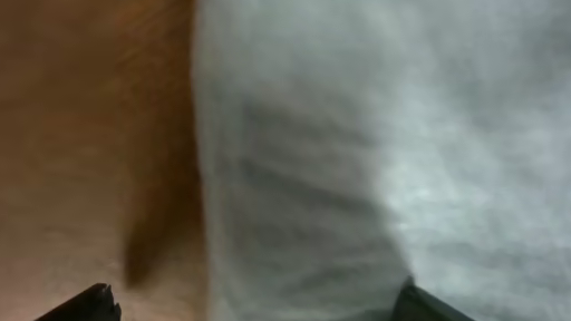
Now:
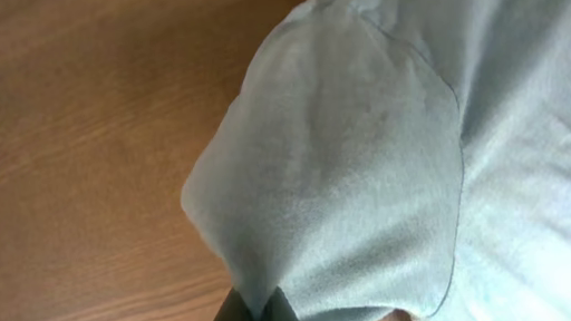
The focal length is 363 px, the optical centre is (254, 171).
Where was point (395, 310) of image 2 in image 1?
out of view
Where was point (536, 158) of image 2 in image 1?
out of view
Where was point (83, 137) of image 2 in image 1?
out of view
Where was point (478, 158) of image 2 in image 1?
out of view
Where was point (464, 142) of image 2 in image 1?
out of view
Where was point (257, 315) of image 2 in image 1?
on the gripper
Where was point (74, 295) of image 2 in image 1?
out of view
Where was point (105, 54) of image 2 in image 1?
out of view
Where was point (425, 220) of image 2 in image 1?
out of view
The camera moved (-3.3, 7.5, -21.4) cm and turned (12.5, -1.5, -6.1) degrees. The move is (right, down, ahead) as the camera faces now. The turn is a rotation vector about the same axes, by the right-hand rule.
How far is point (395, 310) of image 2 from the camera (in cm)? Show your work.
Match in image 1: out of view, so can't triangulate
Depth ~ 30.1 cm
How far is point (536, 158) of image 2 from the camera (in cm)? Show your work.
Match in image 1: out of view, so can't triangulate
Depth ~ 27.8 cm
